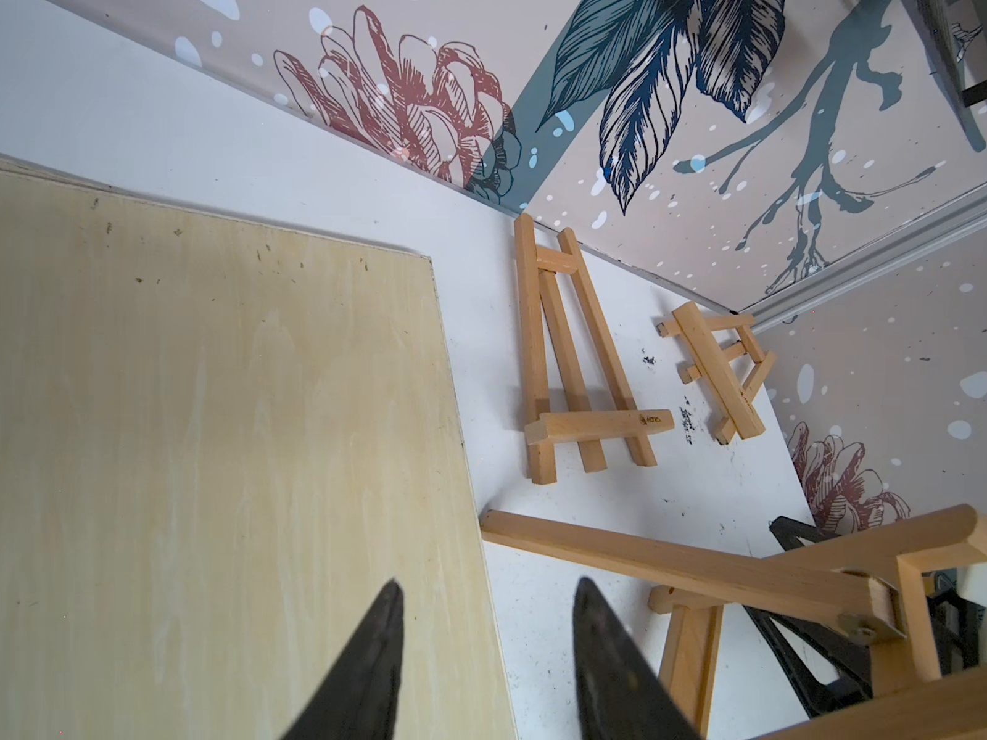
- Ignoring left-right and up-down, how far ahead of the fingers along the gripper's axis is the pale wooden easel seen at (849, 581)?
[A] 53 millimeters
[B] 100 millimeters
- A
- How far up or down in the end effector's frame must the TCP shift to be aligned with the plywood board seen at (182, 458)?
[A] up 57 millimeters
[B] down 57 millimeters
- B
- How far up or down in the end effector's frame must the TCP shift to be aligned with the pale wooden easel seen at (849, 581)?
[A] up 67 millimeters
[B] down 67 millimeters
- B
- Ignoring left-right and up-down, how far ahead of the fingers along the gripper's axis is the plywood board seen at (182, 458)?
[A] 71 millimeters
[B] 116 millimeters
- B
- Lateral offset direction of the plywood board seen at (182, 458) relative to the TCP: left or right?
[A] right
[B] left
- B
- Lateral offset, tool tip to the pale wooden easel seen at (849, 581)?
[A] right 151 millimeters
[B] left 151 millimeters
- A
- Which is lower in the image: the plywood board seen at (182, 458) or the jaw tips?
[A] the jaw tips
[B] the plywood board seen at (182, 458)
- A
